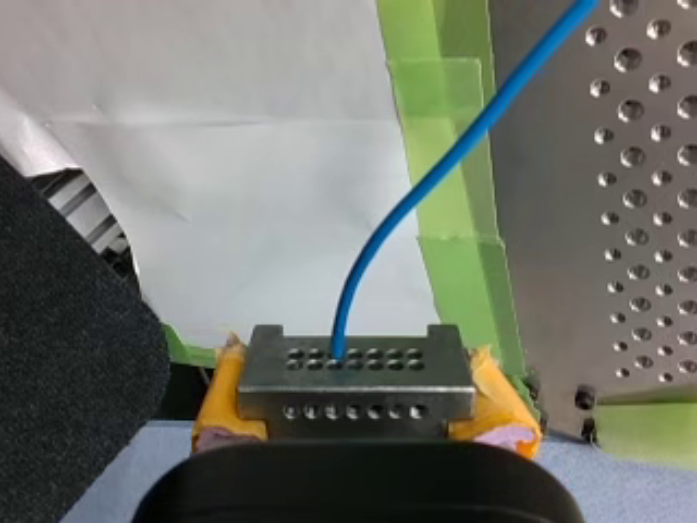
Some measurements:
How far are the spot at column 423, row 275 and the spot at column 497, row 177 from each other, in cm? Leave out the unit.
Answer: 7.8
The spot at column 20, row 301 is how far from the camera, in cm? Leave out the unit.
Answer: 44.4
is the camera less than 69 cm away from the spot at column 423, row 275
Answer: Yes.
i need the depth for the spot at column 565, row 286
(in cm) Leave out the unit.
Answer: 31.5
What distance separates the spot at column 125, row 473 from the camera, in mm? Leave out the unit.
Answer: 532
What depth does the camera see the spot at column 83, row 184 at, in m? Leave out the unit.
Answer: 0.486
